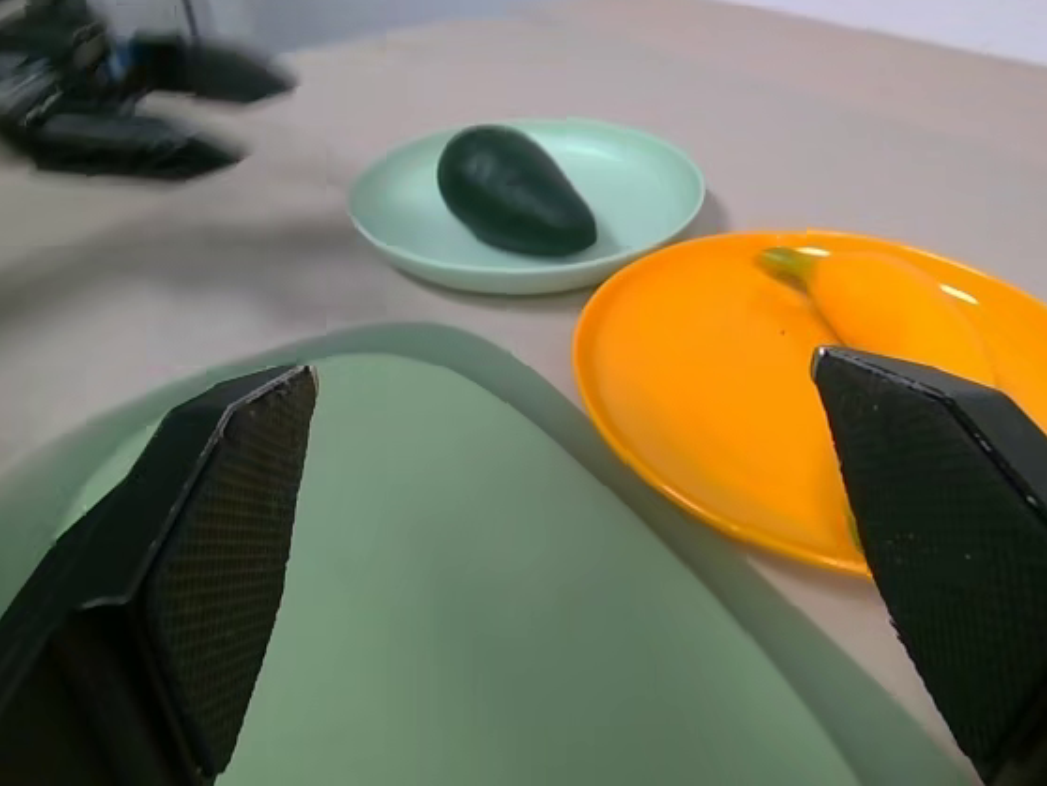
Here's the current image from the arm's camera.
The real width of the avocado located at (503, 186) is roughly 5 cm.
The avocado located at (503, 186) is at a depth of 37 cm.
